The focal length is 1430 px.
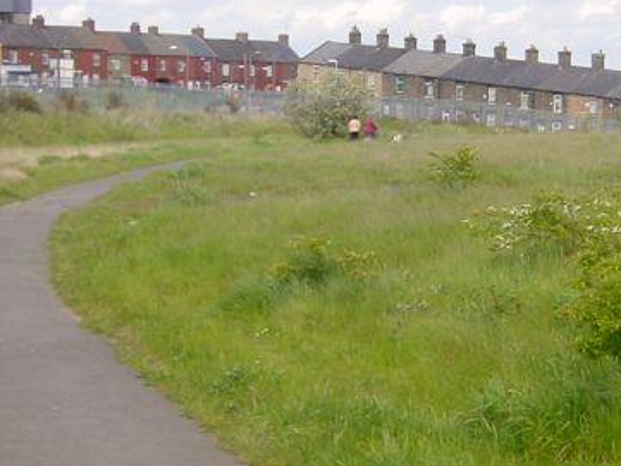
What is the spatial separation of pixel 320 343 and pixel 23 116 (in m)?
38.5

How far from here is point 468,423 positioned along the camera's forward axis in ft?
27.2

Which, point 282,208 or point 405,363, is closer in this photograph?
point 405,363

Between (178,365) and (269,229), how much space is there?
20.7ft

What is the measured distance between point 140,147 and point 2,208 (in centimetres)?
2280

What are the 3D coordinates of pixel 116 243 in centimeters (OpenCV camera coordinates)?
(-246, 13, 1828)

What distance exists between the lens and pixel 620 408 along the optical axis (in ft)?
26.2

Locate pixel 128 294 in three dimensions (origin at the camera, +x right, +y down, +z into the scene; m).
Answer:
(-1.77, 0.61, 14.04)

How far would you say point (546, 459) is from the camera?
7822mm

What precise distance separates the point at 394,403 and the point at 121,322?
4.56 m

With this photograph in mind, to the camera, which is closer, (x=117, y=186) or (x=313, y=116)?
(x=117, y=186)

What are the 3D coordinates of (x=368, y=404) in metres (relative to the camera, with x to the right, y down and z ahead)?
(0.36, 1.05, 8.68)

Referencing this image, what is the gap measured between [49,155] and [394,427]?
3242cm

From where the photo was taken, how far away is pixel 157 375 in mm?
10663

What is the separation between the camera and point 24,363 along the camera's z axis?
11282 mm

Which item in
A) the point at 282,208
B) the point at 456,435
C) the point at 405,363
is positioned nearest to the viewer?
the point at 456,435

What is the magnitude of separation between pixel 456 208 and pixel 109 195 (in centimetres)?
1084

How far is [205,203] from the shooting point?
22935 millimetres

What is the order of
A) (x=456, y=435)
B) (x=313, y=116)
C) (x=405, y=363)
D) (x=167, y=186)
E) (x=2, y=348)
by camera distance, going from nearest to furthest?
(x=456, y=435) → (x=405, y=363) → (x=2, y=348) → (x=167, y=186) → (x=313, y=116)

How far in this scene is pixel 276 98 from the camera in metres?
74.1

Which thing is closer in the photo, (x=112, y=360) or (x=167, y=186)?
(x=112, y=360)

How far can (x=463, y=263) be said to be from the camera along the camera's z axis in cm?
1319

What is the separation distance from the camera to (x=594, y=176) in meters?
23.0
